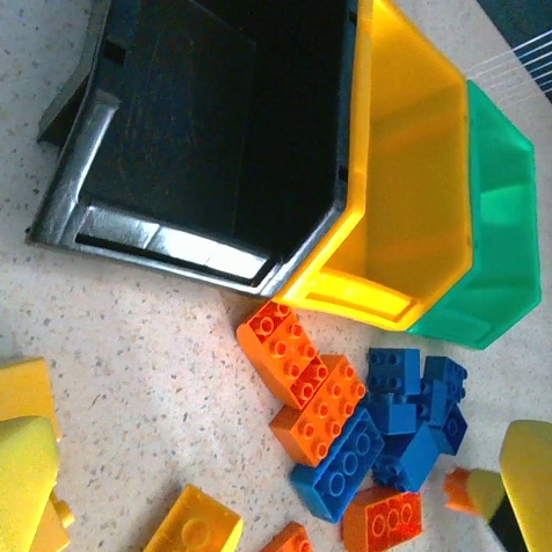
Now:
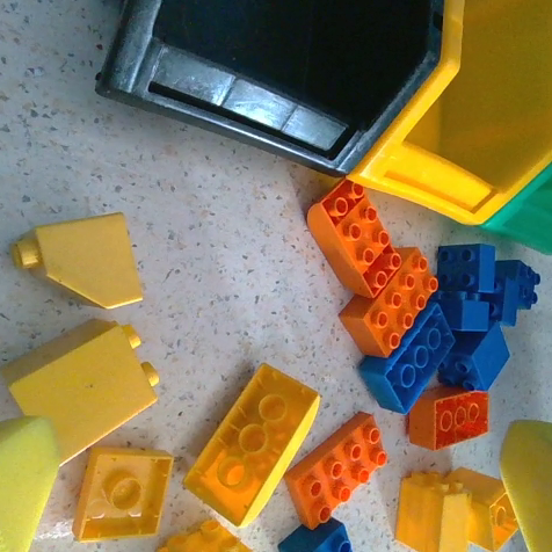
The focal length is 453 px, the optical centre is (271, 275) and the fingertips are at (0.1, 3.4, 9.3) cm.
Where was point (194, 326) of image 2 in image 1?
[119, 450]
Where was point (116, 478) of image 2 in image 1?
out of view
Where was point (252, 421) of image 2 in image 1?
[176, 547]
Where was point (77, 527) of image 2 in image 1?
out of view
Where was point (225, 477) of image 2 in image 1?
out of view
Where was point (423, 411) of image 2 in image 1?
[355, 516]
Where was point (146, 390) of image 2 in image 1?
[59, 533]
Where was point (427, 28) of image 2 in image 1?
[333, 180]
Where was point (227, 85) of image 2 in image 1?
[152, 232]
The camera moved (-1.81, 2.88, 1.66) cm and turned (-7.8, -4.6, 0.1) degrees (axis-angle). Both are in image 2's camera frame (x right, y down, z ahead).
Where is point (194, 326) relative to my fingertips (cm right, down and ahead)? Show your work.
Match in image 1: (119, 450)
Lens distortion: small
Corrected for the turn = (119, 450) rotated by (7.8, 4.6, -0.1) degrees = (164, 379)
Disparity in y = 379 − 326 = 53 px
Pixels from centre = 379 − 275 = 104 px
Depth = (focal length × move down − pixels from centre × move ahead) ÷ disparity = (453 × 2.88 − 104 × 1.66) ÷ 53 = (1304.64 − 172.64) ÷ 53 = 1132 ÷ 53 = 21.4 cm
Right of the camera = (x − centre x) × depth ÷ focal length = (194 − 271) × 21.4 ÷ 453 = -3.6 cm
Down from the camera = (y − centre y) × depth ÷ focal length = (326 − 275) × 21.4 ÷ 453 = 2.4 cm
From the fingertips = (right, down, depth) − fingertips = (-3.6, 2.4, 21.4) − (0.1, 3.4, 9.3) = (-3.7, -1.0, 12.1) cm
Between the fingers? no
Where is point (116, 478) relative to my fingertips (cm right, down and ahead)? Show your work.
Match in image 1: out of view, so can't triangulate
Depth by eye ≈ 17.4 cm
Right of the camera = (x − centre x) × depth ÷ focal length = (116 − 271) × 17.4 ÷ 453 = -6.0 cm
Down from the camera = (y − centre y) × depth ÷ focal length = (478 − 275) × 17.4 ÷ 453 = 7.8 cm
From the fingertips = (right, down, depth) − fingertips = (-6.0, 7.8, 17.4) − (0.1, 3.4, 9.3) = (-6.1, 4.4, 8.1) cm
Between the fingers? no
